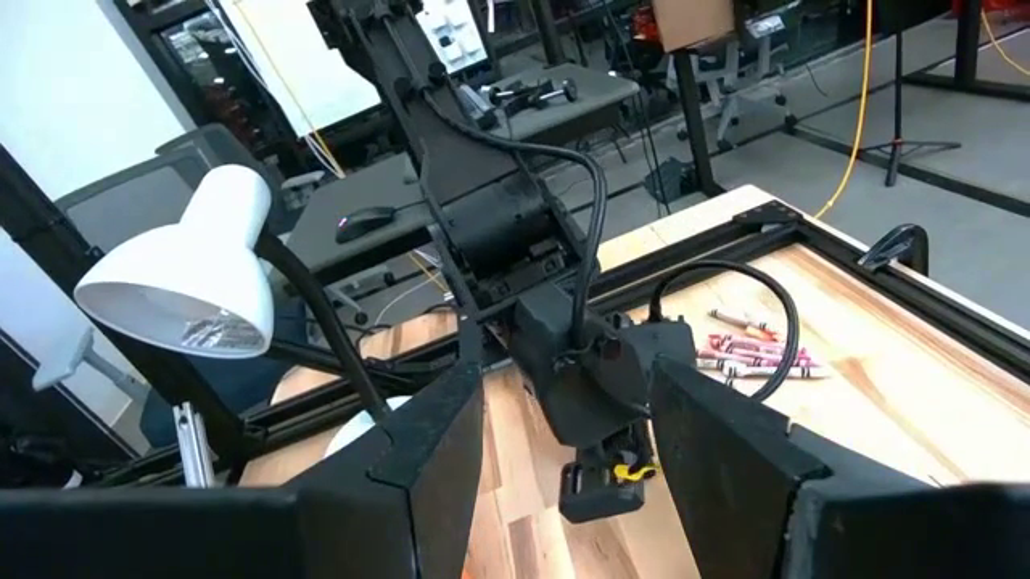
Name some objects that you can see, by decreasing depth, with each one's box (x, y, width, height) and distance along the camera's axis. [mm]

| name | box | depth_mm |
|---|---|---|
| black tripod | [863, 27, 98, 160] | 2261 |
| black computer mouse | [336, 206, 60, 38] | 1001 |
| white desk lamp | [74, 166, 315, 255] | 348 |

